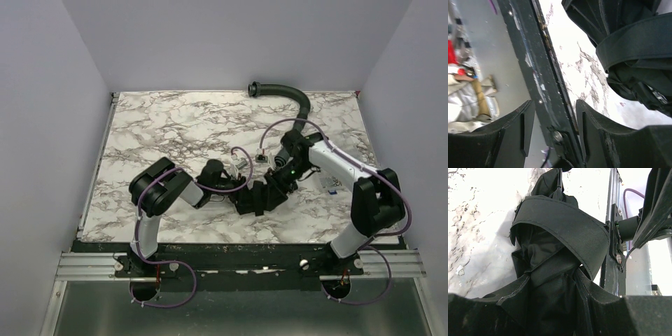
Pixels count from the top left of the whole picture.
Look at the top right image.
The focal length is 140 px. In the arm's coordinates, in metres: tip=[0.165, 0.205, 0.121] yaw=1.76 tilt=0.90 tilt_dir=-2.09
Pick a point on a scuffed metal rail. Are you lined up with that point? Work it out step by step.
Scuffed metal rail: at (542, 80)
Where the gripper would land, going straight down: (603, 80)
Gap right in the picture: about -0.159 m
Gap up in the picture: about -0.035 m
Picture right, in the arm's axes = (cos(yaw), sin(yaw)) = (cos(1.76), sin(1.76)) = (-0.188, 0.982)
Picture up, in the arm's axes = (-sin(yaw), cos(yaw)) = (-0.982, -0.188)
Move = gap right * picture right + gap up * picture up = -0.159 * (-0.188, 0.982) + (-0.035) * (-0.982, -0.188) = (0.064, -0.150) m
New position = tip + move = (0.165, 0.205) + (0.064, -0.150) = (0.229, 0.055) m
Distance to move = sqrt(0.064^2 + (-0.150)^2) = 0.163 m
Lined up (within 0.02 m)? 0.163 >= 0.02, so no
